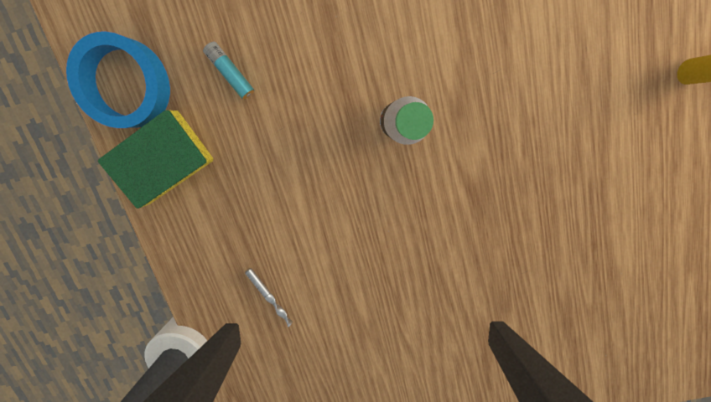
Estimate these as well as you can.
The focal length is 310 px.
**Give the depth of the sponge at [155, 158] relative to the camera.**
374 mm

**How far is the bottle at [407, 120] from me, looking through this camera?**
256 mm

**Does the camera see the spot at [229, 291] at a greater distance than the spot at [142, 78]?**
yes

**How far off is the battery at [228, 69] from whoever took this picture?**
353 mm

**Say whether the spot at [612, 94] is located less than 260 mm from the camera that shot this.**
no

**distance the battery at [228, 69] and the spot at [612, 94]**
446 mm

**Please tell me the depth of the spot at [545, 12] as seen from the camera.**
349 mm

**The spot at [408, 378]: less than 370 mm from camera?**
no

